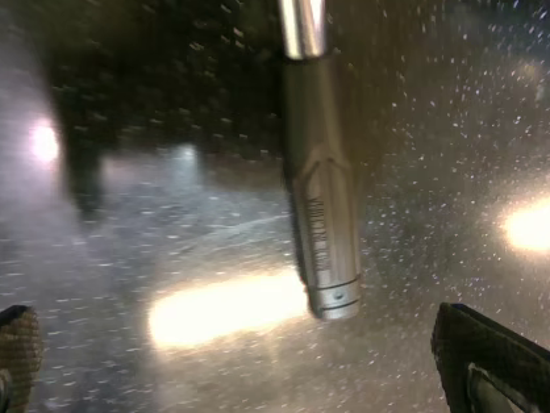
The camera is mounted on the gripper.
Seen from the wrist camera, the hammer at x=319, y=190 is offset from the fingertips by 0.023 m to the right.
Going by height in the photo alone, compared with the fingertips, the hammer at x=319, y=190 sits higher.
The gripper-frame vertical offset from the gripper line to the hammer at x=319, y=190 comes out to 0.011 m up.
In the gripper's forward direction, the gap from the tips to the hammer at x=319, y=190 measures 0.039 m.
